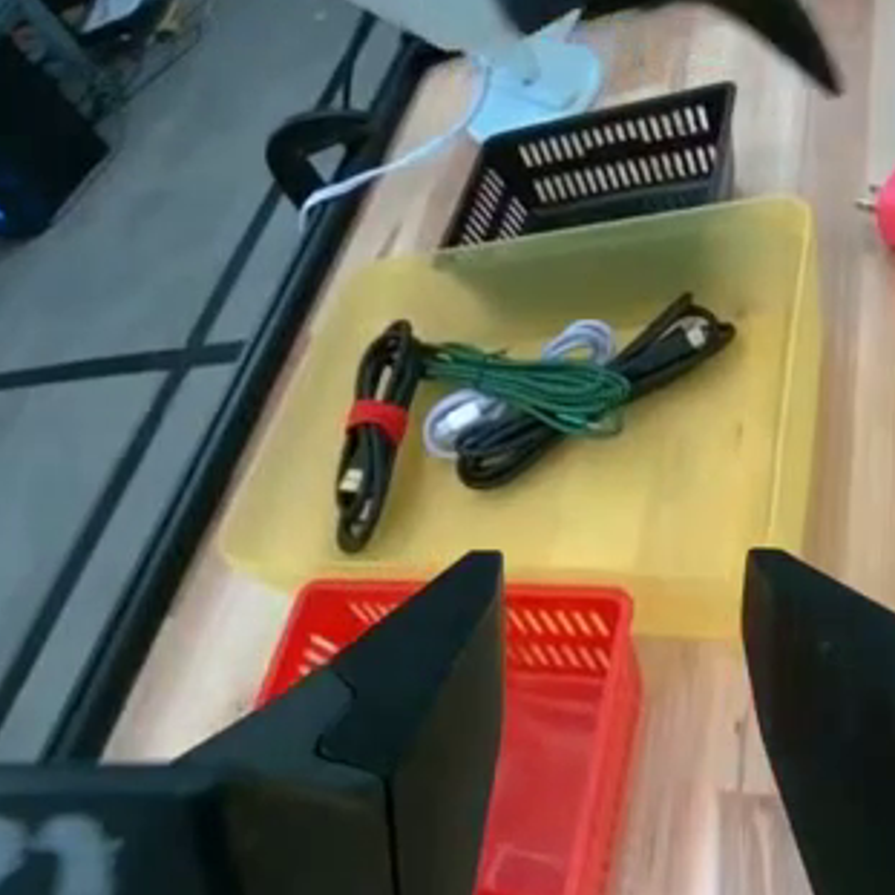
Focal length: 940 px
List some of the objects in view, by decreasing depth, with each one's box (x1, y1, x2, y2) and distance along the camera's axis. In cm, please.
1. black plastic basket: [440, 83, 734, 247], 52.2 cm
2. black coiled cable: [337, 319, 423, 553], 49.6 cm
3. white coiled cable: [423, 319, 616, 460], 45.9 cm
4. black coiled cable: [458, 294, 734, 489], 43.6 cm
5. green coiled cable: [423, 342, 630, 437], 42.1 cm
6. yellow plastic tray: [219, 199, 820, 639], 41.3 cm

